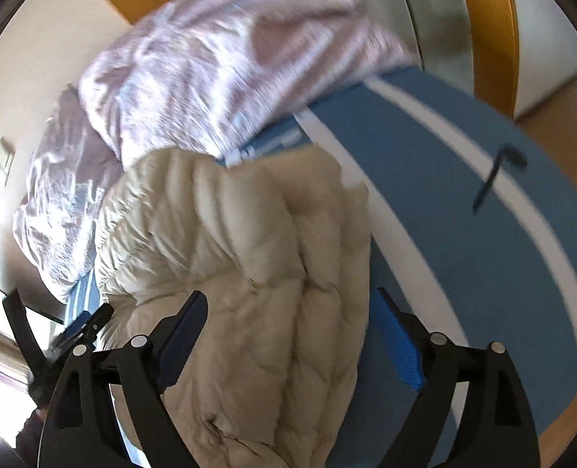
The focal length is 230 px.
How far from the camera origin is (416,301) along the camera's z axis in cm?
15.6

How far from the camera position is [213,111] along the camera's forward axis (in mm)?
302

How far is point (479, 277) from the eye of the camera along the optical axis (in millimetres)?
138

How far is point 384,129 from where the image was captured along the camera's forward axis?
9.85 inches

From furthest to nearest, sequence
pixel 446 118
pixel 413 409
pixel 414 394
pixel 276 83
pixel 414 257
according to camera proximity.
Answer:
pixel 276 83 → pixel 446 118 → pixel 414 257 → pixel 414 394 → pixel 413 409

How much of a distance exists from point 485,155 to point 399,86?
18.2 centimetres

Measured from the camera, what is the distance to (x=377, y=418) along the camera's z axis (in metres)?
0.126

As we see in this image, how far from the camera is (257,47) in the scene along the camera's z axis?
0.233 metres

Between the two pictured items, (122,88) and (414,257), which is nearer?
(414,257)

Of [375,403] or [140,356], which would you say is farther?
[375,403]

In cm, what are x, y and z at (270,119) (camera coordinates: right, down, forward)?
(-2.7, -17.0, 31.9)

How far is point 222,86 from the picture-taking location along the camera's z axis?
272mm

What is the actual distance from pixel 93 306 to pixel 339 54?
0.688 meters

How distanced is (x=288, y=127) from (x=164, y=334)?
12.86 inches

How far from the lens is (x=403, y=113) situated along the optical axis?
9.84 inches

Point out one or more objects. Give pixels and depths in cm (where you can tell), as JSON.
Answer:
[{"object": "jacket", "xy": [259, 248]}, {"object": "blue sheet", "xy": [479, 248], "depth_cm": 14.7}]

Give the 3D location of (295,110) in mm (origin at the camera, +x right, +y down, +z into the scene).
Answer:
(10, -188, 322)

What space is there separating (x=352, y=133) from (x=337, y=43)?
152mm
